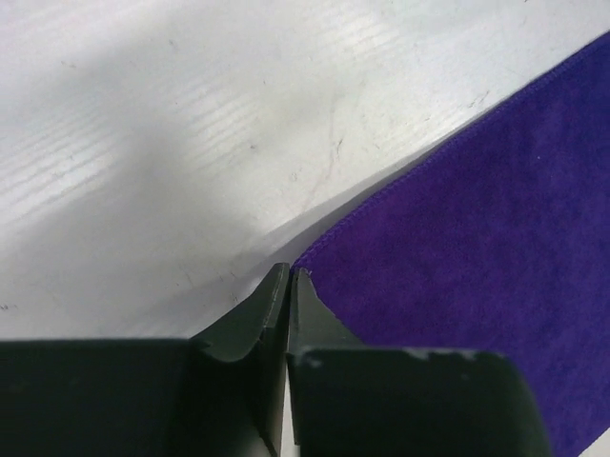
Operator: closer one? pixel column 81, row 57 / pixel column 477, row 192
Robot: Pixel column 81, row 57
Operator: Measure how far the towel at column 477, row 238 and pixel column 477, row 192 are from each other. Answer in metres.
Robot: 0.025m
Operator: Let me know the depth of the towel at column 477, row 238. Answer in metres.
Robot: 0.199m
Operator: What's the camera's distance to pixel column 245, row 320 (metres)?
Robot: 0.091m
Operator: Seen from the camera, which is farther off, pixel column 466, row 256 or pixel column 100, row 132?
Robot: Pixel column 466, row 256
Operator: Camera-to-pixel column 378, row 96 range (metres)?
Robot: 0.167m
Operator: Tell me how far into the scene pixel column 103, row 219 sits, measured from the camera. Answer in metres.
Robot: 0.138m
Operator: how far pixel column 81, row 57 from pixel column 100, row 132
Answer in metres.
Robot: 0.025m
